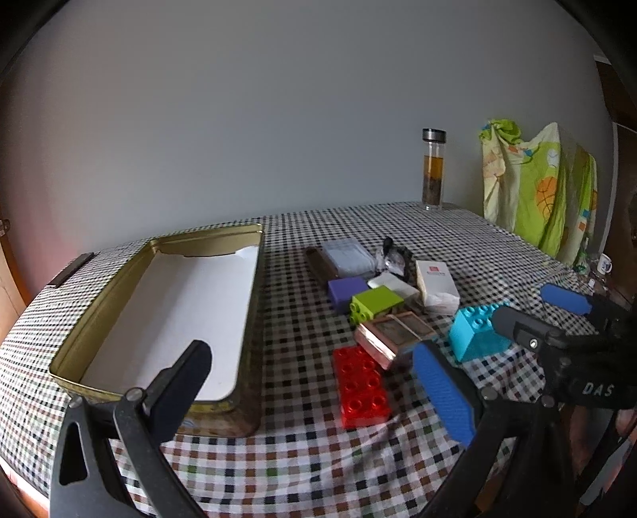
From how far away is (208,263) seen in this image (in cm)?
34.3

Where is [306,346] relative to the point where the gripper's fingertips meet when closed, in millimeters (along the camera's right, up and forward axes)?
(-4, -32, 80)

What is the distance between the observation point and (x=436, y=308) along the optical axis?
0.229 metres

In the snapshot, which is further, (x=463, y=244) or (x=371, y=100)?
(x=371, y=100)

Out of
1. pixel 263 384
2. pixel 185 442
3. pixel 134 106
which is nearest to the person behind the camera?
pixel 185 442

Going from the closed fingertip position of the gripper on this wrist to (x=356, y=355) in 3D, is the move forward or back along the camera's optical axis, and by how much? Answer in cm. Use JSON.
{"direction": "forward", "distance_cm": 4.5}

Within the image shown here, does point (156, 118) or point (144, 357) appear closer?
point (144, 357)

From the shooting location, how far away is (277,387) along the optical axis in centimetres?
17.3

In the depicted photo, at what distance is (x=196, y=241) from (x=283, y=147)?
29.7 cm

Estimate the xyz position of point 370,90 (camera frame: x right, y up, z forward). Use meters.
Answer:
(0.140, 0.437, 0.454)

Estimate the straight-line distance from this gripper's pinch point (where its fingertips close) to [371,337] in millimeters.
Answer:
59

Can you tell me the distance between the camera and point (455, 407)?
63 millimetres

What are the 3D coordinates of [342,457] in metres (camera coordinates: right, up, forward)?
(0.020, -0.118, 0.122)

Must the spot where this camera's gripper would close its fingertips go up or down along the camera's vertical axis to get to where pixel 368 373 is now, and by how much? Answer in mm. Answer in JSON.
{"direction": "down", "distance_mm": 37}

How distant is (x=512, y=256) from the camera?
33.8 centimetres

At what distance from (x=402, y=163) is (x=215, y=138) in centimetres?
46.6

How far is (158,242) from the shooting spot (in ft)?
1.106

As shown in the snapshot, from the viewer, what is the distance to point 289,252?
376 mm

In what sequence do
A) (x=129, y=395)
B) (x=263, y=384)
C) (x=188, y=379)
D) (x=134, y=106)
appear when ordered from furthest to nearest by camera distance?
(x=134, y=106)
(x=263, y=384)
(x=188, y=379)
(x=129, y=395)

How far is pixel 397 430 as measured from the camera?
0.132 metres

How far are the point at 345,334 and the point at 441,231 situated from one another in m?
0.350

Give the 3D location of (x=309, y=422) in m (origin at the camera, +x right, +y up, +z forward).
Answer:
(-0.002, -0.104, 0.146)

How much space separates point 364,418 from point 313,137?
541mm

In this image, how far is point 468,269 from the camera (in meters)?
0.310

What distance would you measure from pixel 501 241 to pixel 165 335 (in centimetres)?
59.3

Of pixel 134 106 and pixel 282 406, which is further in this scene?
pixel 134 106

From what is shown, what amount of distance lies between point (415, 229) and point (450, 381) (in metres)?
0.427
